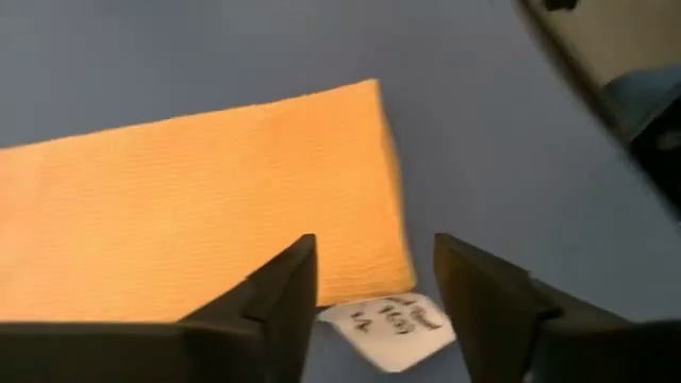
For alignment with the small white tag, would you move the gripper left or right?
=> right
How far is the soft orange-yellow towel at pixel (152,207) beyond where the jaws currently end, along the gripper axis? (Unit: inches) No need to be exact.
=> 3
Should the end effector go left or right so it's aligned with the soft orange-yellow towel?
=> left
